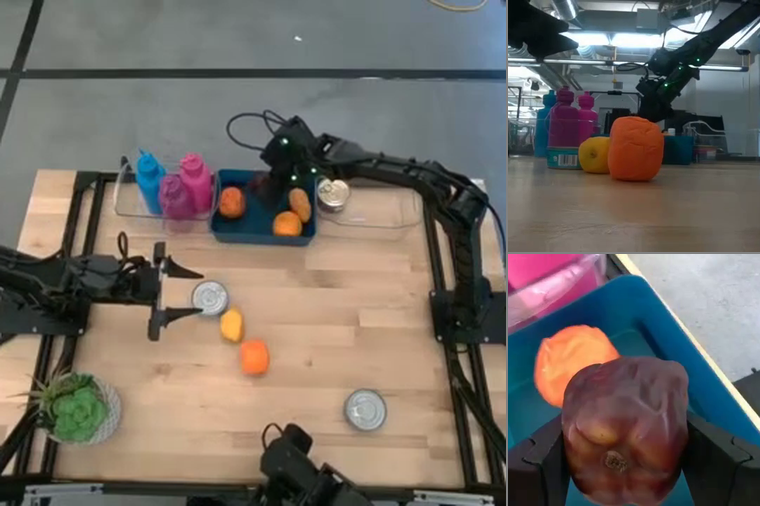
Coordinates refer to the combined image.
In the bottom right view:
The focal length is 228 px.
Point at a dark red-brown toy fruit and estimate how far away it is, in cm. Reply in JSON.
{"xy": [623, 415], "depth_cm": 7.3}
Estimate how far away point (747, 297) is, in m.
1.150
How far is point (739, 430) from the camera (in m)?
0.150
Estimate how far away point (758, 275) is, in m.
1.179
